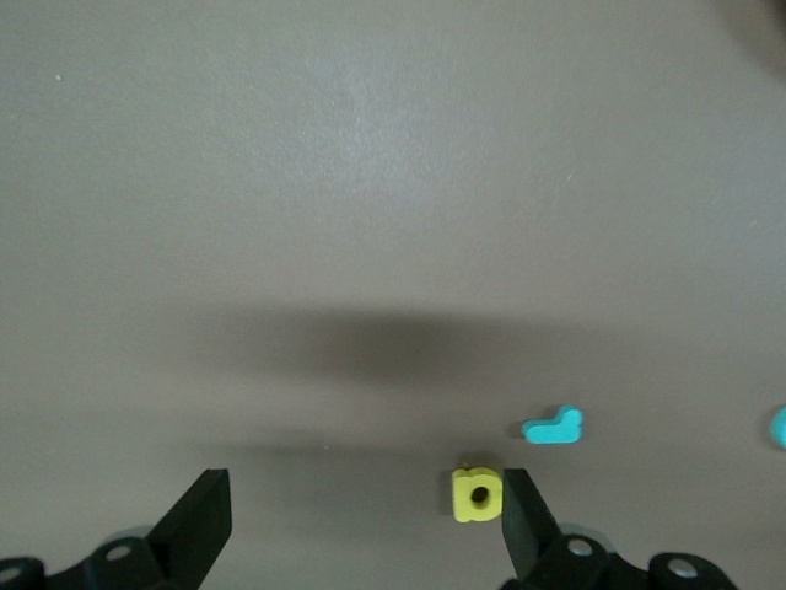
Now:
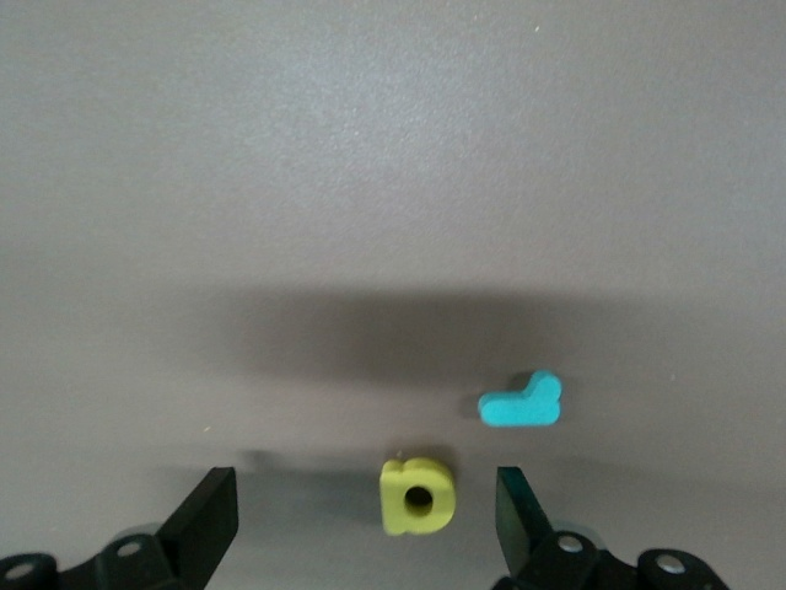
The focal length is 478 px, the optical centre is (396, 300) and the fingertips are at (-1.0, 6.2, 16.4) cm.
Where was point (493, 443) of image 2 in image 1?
[531, 455]
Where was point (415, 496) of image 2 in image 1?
[477, 494]
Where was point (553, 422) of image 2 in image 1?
[575, 440]
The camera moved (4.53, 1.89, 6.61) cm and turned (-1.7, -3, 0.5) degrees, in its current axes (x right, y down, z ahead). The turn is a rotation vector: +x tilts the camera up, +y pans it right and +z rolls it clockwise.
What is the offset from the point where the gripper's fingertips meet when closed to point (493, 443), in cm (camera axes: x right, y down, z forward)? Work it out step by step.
Match in image 1: (531, 455)
Lens distortion: small
With the camera's turn undone = (531, 455) rotated by (1.7, 3, -0.5) degrees = (558, 441)
Disparity in x = 558 - 493 = 65 px
Pixels from centre = 558 - 396 = 162 px
Depth = (focal length * move right - pixels from centre * move ahead) / disparity = (478 * 4.53 - 162 * 6.61) / 65 = (2165.34 - 1070.82) / 65 = 1094.52 / 65 = 16.8 cm
Right of the camera = (x - centre x) * depth / focal length = (493 - 396) * 16.8 / 478 = 3.4 cm
Down from the camera = (y - centre y) * depth / focal length = (443 - 300) * 16.8 / 478 = 5.0 cm
Offset = (right, down, depth) - fingertips = (3.4, 5.0, 16.8) - (-1.0, 6.2, 16.4) = (4.4, -1.2, 0.4) cm
If I closed now, would that point be between the fingertips? maybe
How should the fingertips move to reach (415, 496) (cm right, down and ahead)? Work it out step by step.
Match in image 1: (477, 494)
Lens distortion: small
With the camera's turn undone = (477, 494) rotated by (1.7, 3, -0.5) degrees = (504, 479)
Disparity in x = 504 - 415 = 89 px
Pixels from centre = 504 - 396 = 108 px
Depth = (focal length * move right - pixels from centre * move ahead) / disparity = (478 * 4.53 - 108 * 6.61) / 89 = (2165.34 - 713.88) / 89 = 1451.46 / 89 = 16.3 cm
Right of the camera = (x - centre x) * depth / focal length = (415 - 396) * 16.3 / 478 = 0.6 cm
Down from the camera = (y - centre y) * depth / focal length = (496 - 300) * 16.3 / 478 = 6.7 cm
Offset = (right, down, depth) - fingertips = (0.6, 6.7, 16.3) - (-1.0, 6.2, 16.4) = (1.6, 0.5, -0.1) cm
If I closed now, would that point be between the fingertips? yes
